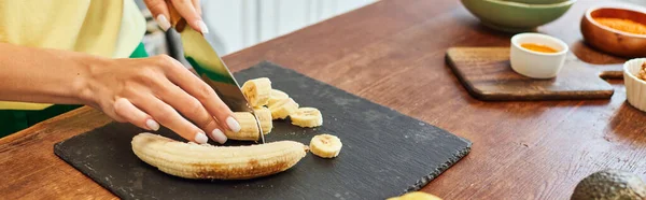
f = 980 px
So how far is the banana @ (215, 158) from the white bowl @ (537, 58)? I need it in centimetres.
46.8 centimetres or so.
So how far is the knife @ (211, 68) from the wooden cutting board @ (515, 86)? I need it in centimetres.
37.9 centimetres or so.
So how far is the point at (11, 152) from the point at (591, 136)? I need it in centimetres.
63.0 centimetres or so.
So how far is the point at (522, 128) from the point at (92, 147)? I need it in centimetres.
47.6 centimetres or so.
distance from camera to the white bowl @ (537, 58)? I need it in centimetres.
121.7 centimetres from the camera.
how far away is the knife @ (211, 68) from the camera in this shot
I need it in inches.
I'd say 42.6 inches.
